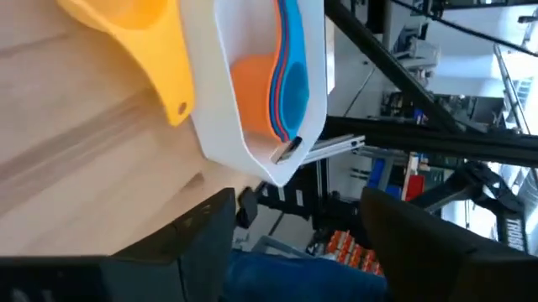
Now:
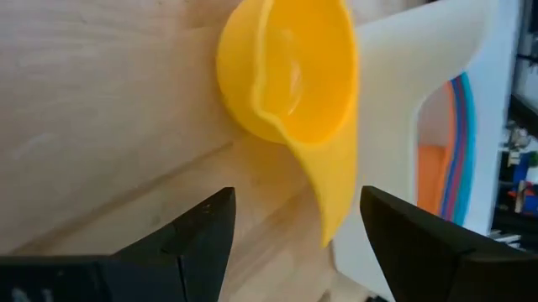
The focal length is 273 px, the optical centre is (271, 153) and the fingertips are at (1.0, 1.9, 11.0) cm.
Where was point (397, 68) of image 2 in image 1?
out of view
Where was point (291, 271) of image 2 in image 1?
[155, 150]
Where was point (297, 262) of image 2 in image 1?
[161, 144]
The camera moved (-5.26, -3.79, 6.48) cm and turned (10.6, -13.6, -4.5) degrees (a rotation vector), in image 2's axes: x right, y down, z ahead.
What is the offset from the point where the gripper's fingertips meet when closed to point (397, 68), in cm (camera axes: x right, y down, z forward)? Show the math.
Match in image 1: out of view, so can't triangulate
Depth ≈ 12.3 cm
Right of the camera = (x - centre x) * depth / focal length = (397 - 271) * 12.3 / 273 = 5.7 cm
Down from the camera = (y - centre y) * depth / focal length = (68 - 153) * 12.3 / 273 = -3.8 cm
From the fingertips = (right, down, depth) - fingertips = (5.7, -3.8, 12.3) - (1.0, 1.9, 11.0) = (4.7, -5.7, 1.3) cm
If I closed now, would that point be between the fingertips? no
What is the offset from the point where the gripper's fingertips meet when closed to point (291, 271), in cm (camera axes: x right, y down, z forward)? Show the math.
Match in image 1: (155, 150)
Lens distortion: small
Corrected for the turn = (155, 150) rotated by (-10.6, 13.6, 4.5) degrees = (224, 193)
Parallax in y = 193 - 271 = -78 px
Pixels from centre = 193 - 153 = 40 px
Depth = (focal length * move down - pixels from centre * move ahead) / parallax = (273 * (-3.79) - 40 * 6.48) / (-78) = (-1034.67 - 259.2) / (-78) = -1293.87 / (-78) = 16.6 cm
Right of the camera = (x - centre x) * depth / focal length = (291 - 271) * 16.6 / 273 = 1.2 cm
Down from the camera = (y - centre y) * depth / focal length = (271 - 153) * 16.6 / 273 = 7.2 cm
From the fingertips = (right, down, depth) - fingertips = (1.2, 7.2, 16.6) - (1.0, 1.9, 11.0) = (0.2, 5.3, 5.6) cm
If I closed now, would that point be between the fingertips? no
